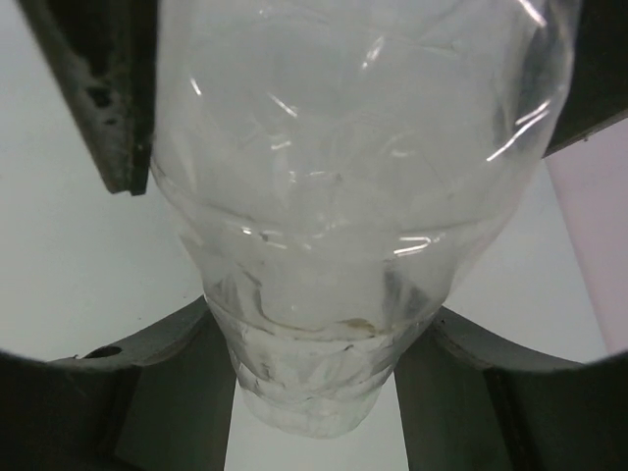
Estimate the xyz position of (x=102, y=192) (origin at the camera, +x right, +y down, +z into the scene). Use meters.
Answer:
(-0.151, -0.032, 0.265)

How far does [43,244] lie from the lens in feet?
0.80

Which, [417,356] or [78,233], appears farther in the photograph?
[78,233]

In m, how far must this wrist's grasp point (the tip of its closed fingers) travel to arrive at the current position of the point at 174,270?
0.17

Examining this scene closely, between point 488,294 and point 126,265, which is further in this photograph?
point 488,294

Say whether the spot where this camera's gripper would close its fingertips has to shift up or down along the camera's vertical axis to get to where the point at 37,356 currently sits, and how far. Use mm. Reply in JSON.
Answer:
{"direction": "down", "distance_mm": 55}

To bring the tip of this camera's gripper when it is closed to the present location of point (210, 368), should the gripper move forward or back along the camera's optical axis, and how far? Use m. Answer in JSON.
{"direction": "back", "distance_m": 0.050}

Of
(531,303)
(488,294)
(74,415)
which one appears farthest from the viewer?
(531,303)

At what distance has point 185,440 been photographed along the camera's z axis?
0.266 ft

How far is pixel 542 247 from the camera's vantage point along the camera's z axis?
1.762 ft

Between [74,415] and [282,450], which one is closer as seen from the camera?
[74,415]

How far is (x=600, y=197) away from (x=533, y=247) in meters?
0.13

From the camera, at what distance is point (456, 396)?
0.233ft

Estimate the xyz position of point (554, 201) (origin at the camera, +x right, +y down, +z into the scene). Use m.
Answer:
(0.359, -0.055, 0.577)

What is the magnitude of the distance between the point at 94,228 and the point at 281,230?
149mm

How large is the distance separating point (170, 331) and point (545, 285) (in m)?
0.56

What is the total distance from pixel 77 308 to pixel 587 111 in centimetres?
28.0

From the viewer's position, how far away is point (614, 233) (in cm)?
54.1

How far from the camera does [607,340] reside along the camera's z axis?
0.58 metres

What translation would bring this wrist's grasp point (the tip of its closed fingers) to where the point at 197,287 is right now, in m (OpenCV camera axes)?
(-0.089, 0.020, 0.137)

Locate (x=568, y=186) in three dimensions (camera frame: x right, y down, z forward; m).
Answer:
(0.377, -0.077, 0.573)

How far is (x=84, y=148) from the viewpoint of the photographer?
0.26 meters

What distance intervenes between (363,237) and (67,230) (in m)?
0.19

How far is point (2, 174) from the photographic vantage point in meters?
0.24

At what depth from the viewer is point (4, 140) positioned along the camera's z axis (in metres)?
0.24

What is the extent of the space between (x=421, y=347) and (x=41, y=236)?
25.2 cm

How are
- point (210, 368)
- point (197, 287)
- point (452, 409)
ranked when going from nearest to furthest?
point (452, 409), point (210, 368), point (197, 287)
